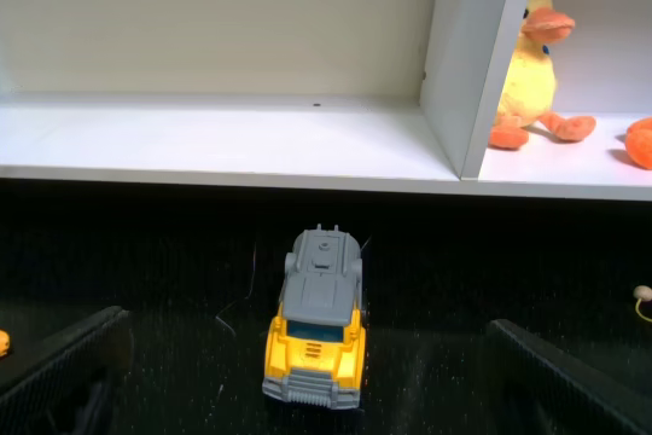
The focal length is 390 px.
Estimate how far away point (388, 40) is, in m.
0.41
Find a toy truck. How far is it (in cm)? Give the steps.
Pixel: (316, 334)
Edge pixels: (310, 404), (327, 231)
Size in the image = sqrt((327 - 310)^2 + (404 - 231)^2) = 174 px
Real size: about 10.9 cm
Depth = focal length * real size / size in the image = 390 * 10.9 / 174 = 24.4 cm
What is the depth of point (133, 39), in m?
0.44
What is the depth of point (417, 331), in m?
0.29
